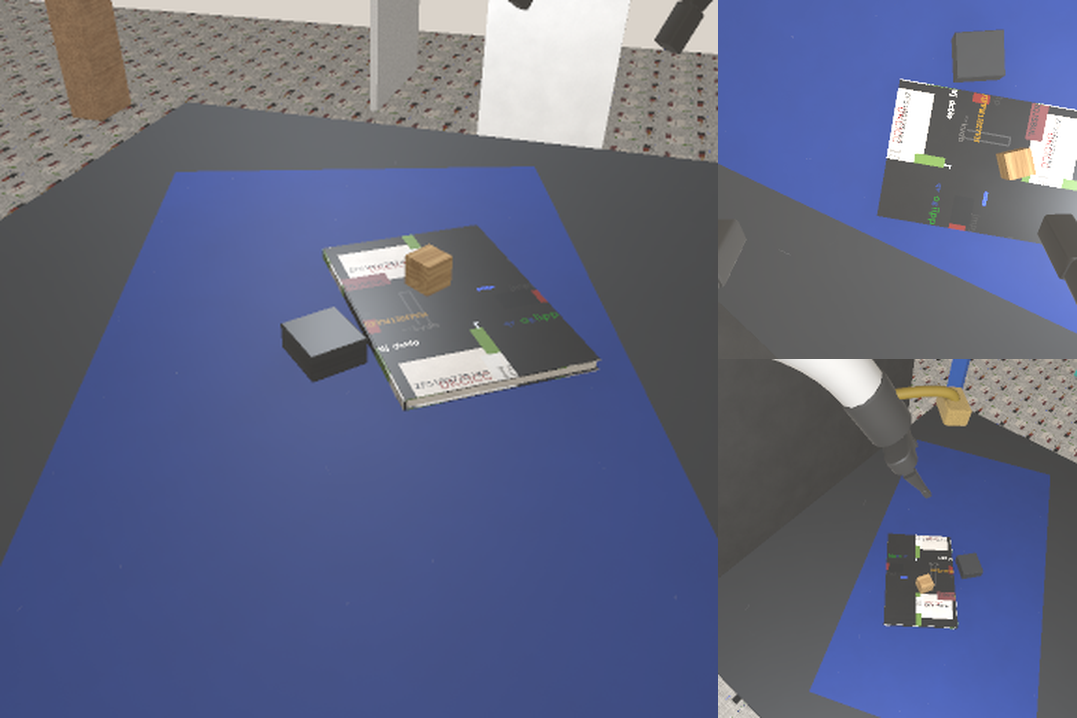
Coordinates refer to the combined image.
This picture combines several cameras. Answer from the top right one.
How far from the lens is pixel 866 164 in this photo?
1.065 ft

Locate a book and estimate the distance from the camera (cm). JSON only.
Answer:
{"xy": [963, 164], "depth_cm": 31.4}

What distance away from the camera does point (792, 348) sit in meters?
0.346

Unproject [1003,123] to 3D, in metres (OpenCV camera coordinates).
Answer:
(0.106, -0.057, 0.310)

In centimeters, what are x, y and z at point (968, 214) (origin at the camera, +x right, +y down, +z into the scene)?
(7.3, 3.5, 31.9)

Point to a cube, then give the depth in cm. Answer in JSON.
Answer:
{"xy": [1015, 164], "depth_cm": 28.8}

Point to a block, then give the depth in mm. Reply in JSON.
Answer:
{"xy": [978, 55], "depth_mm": 292}

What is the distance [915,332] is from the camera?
1.124ft

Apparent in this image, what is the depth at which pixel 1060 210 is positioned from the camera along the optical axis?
0.317 metres

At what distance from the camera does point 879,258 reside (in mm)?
335

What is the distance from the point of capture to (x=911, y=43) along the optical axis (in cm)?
31.2

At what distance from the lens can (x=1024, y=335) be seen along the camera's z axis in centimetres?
34.1

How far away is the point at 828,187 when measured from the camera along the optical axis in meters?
0.327
